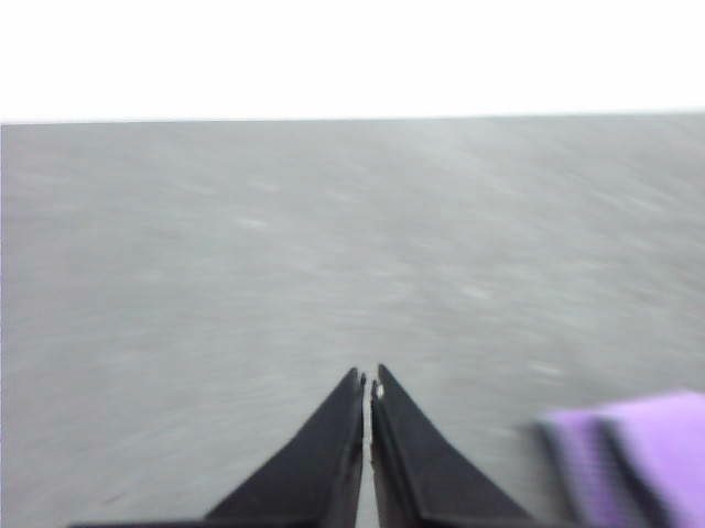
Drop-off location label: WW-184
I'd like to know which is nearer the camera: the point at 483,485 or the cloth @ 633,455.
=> point at 483,485
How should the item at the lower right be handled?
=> Grip it gently by an edge
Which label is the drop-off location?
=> The drop-off location is labelled WW-184.
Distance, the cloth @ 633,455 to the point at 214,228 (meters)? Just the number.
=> 0.369
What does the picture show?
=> A dark two-fingered gripper points over a plain grey surface, with a blurry purple item with dark stripes at the lower right.
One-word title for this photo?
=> Gripper
